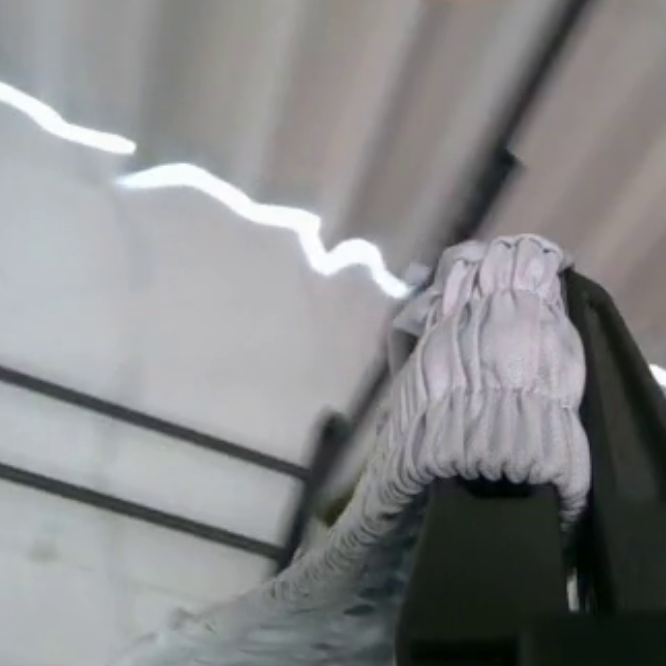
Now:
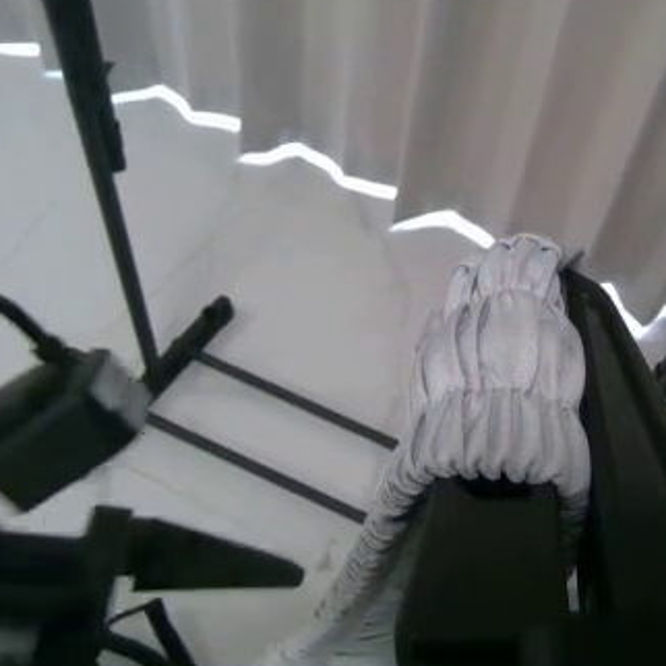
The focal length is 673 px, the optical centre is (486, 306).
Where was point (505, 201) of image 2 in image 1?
[256, 157]
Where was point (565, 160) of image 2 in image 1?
[317, 116]
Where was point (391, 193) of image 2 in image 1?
[127, 147]
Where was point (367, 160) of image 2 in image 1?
[90, 107]
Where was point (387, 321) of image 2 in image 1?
[119, 284]
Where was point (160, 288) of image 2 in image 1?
out of view
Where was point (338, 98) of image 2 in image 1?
[48, 29]
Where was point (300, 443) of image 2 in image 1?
[9, 423]
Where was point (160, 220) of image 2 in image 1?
out of view
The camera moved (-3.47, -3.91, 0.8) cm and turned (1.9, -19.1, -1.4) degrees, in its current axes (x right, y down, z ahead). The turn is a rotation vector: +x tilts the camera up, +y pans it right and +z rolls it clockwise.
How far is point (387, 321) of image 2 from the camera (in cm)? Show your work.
Match in image 1: (119, 284)
Lens distortion: small
With the camera's turn undone = (119, 284) rotated by (-1.9, 19.1, 1.4) degrees = (374, 302)
Shift in y = 302 − 321 = -19 px
Pixels from centre = 302 − 306 = -4 px
Depth = (focal length × move down − pixels from centre × move ahead) ÷ shift = (673 × (-3.91) − (-4) × 0.8) ÷ (-19) = (-2631.43 − (-3.2)) ÷ (-19) = -2628.23 ÷ (-19) = 138.3 cm
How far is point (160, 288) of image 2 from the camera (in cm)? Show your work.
Match in image 1: out of view, so can't triangulate
Estimated depth ≈ 131.0 cm
